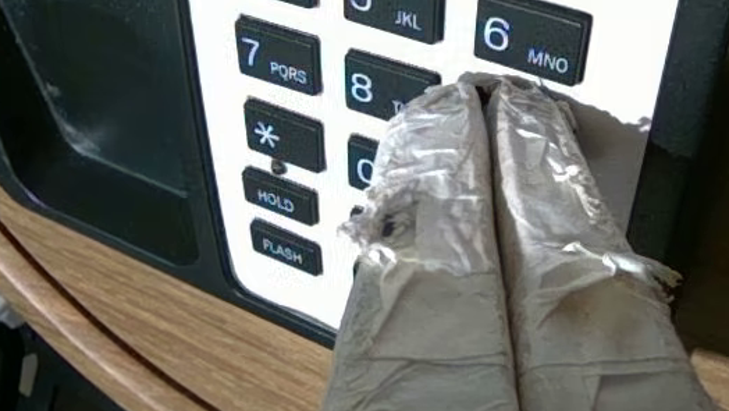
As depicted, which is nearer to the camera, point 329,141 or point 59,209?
point 329,141

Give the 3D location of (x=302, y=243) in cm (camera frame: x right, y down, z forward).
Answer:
(-1.2, 0.7, 16.6)

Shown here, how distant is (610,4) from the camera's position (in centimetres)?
10.8

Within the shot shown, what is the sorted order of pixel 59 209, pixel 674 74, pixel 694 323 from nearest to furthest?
1. pixel 674 74
2. pixel 694 323
3. pixel 59 209

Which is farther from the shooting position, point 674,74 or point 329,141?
point 329,141

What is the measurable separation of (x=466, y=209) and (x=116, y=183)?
0.419ft

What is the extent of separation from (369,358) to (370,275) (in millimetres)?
12

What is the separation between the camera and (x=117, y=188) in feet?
0.688

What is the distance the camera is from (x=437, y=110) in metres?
0.120

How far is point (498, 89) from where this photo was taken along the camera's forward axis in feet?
0.400

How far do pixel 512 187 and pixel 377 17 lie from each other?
3.6 centimetres

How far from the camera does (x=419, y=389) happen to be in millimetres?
84

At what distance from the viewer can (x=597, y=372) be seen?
0.086 meters

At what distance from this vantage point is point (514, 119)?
0.116 metres

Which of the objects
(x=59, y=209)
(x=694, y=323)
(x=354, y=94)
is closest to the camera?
(x=354, y=94)

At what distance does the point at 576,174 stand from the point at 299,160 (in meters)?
0.059

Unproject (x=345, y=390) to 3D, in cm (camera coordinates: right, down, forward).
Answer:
(-0.2, 1.7, 8.4)

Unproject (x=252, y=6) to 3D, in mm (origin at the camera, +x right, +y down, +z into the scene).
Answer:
(-18, -31, 140)

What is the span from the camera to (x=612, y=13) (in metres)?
0.109

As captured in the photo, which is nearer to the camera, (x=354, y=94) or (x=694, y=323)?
(x=354, y=94)

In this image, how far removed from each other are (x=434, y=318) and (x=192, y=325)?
0.594 ft

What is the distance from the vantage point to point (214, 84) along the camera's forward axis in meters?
0.155

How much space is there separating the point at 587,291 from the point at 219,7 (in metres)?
0.080
